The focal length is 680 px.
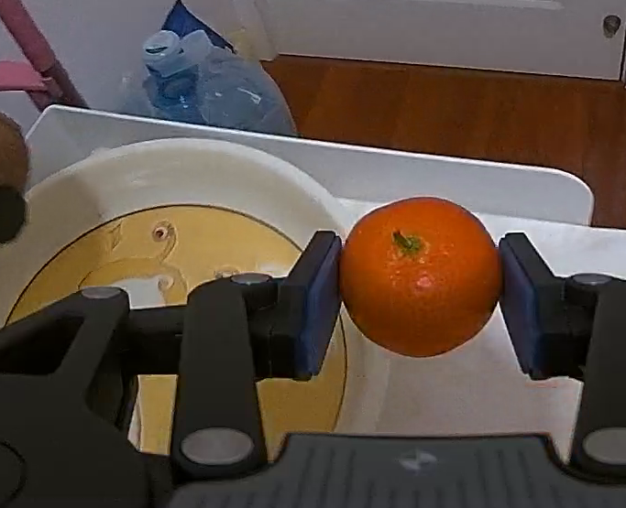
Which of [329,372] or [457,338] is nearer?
[457,338]

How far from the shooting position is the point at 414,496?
5.7 centimetres

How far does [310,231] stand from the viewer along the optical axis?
0.290 meters

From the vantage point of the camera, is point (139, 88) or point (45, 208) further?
point (139, 88)

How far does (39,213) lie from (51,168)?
0.038 metres

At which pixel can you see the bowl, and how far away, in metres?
[187, 170], 0.318 metres

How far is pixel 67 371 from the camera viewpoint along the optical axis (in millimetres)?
77

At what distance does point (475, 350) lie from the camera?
269 millimetres

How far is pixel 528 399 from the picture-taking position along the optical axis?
252mm

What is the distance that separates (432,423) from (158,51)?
0.740 meters

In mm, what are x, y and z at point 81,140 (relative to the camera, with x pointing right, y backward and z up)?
(-123, -343, 54)

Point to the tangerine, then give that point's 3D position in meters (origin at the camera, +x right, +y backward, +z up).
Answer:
(421,277), at (0.020, -0.127, -0.005)

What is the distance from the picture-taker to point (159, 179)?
1.059ft

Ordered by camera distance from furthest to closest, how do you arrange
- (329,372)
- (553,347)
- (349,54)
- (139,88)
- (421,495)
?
(349,54) → (139,88) → (329,372) → (553,347) → (421,495)

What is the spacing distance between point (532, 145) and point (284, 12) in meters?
0.604

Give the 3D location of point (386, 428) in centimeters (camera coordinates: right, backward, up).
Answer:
(2.6, -26.0, -6.9)

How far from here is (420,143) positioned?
133.5cm

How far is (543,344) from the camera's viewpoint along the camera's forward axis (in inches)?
3.90

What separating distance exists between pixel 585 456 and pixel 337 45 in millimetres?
1472
